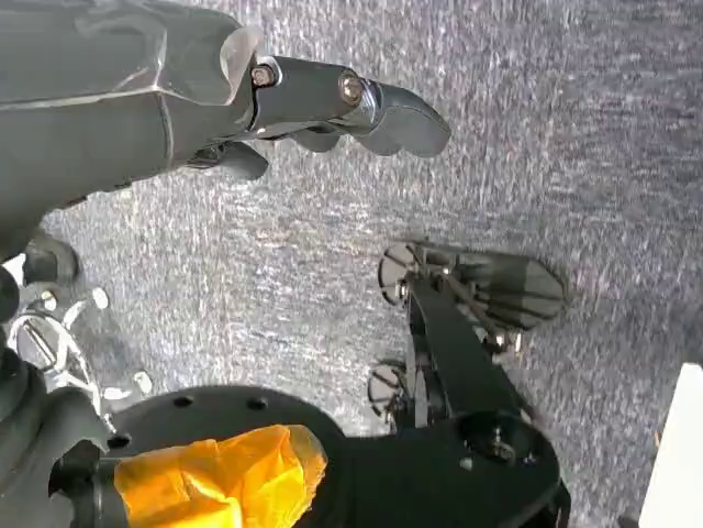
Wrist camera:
the spot at (x=554, y=217) depth (from camera) ... 590 mm
distance camera to the spot at (x=537, y=94) ... 562 mm
distance between the spot at (x=468, y=201) and the spot at (x=554, y=217) ... 105 mm
camera-to-spot at (x=90, y=327) distance ... 1098 mm
front-most of the spot at (x=442, y=26), the spot at (x=197, y=281) ... the spot at (x=442, y=26)
depth reading for the spot at (x=376, y=443) ... 257 mm
